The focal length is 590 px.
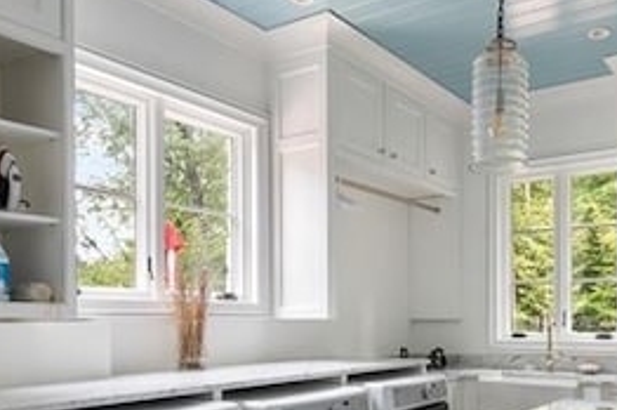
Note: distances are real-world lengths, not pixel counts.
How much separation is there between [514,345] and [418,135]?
5.26ft

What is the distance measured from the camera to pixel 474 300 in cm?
418

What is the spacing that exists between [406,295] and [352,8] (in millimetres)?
2075

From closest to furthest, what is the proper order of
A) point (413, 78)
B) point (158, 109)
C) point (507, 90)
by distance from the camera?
point (507, 90)
point (158, 109)
point (413, 78)

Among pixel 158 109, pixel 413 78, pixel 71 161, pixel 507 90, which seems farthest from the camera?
pixel 413 78

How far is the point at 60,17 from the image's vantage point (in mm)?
2419

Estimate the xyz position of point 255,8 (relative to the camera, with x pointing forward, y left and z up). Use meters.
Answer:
(3.27, 0.19, 0.91)

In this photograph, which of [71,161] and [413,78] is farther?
[413,78]

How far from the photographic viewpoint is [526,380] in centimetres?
340

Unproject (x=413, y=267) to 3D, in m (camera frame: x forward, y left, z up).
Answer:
(4.46, -0.81, -0.48)

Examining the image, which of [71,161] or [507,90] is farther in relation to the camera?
[71,161]

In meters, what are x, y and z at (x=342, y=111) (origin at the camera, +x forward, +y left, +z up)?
(3.43, -0.23, 0.48)

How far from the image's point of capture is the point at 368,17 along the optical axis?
10.7 feet

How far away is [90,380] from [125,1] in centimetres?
166

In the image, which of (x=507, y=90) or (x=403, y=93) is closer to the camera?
(x=507, y=90)

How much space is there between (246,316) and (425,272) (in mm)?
1657

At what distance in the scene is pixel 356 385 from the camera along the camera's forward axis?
2.81m

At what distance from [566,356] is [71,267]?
2.94 m

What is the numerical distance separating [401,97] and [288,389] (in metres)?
2.05

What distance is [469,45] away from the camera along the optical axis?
11.4 ft

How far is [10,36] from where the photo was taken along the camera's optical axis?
2309 mm

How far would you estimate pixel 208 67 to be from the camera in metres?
3.39

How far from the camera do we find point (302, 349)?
3.47m
